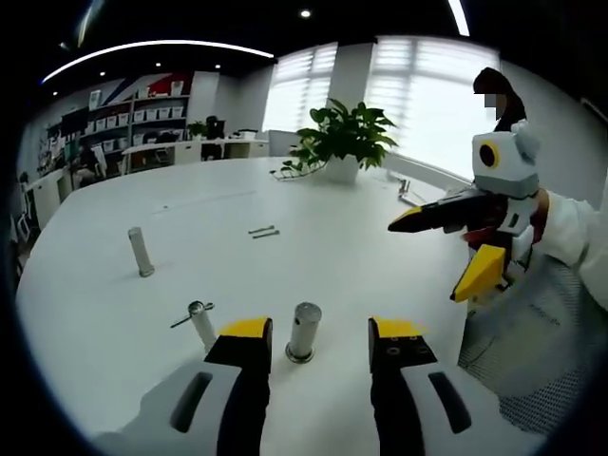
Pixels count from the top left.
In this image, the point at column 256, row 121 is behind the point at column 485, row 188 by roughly 377 centimetres.
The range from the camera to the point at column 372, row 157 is 76 centimetres.
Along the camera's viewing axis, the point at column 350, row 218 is 49 centimetres out.
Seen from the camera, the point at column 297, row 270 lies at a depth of 28 centimetres.
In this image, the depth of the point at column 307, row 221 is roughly 43 centimetres.
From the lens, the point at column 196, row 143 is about 217 centimetres away.
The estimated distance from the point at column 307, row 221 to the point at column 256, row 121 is 451 centimetres.
